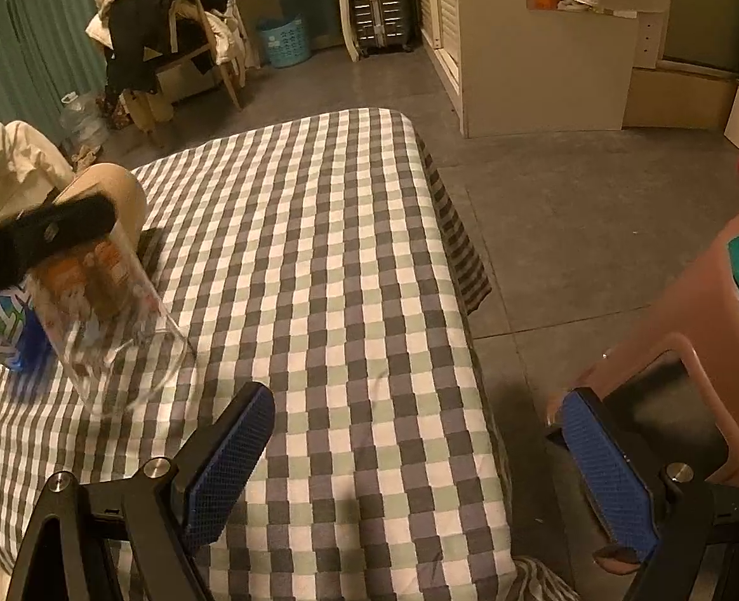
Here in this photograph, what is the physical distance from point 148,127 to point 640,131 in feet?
7.659

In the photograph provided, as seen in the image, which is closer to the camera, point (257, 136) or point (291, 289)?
point (291, 289)

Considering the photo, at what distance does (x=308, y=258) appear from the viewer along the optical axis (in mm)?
228

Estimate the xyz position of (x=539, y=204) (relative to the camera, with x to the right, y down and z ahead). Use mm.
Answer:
(466, -263, 983)

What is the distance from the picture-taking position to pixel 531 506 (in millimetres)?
564

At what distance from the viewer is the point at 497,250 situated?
91.3 centimetres

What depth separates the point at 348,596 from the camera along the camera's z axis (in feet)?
0.378

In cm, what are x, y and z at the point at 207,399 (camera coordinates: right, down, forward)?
(-8.2, 5.0, 18.0)

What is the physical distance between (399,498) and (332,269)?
128 mm

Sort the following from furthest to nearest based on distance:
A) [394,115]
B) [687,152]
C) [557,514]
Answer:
[687,152], [557,514], [394,115]

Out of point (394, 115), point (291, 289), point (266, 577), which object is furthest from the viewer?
point (394, 115)

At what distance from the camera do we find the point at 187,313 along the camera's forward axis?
0.221 meters

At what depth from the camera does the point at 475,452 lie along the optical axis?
0.471 ft

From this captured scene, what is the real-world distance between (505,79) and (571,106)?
0.270m

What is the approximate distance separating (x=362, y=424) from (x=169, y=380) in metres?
0.112

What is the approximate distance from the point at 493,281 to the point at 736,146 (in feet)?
4.492

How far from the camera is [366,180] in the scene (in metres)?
0.266

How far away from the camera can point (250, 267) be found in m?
0.234

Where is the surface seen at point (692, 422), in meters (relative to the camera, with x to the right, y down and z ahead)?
(0.598, 0.247, 0.525)

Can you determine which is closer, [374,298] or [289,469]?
[289,469]

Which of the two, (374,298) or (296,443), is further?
(374,298)

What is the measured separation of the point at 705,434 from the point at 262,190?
816 millimetres

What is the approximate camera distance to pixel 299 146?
1.040 ft
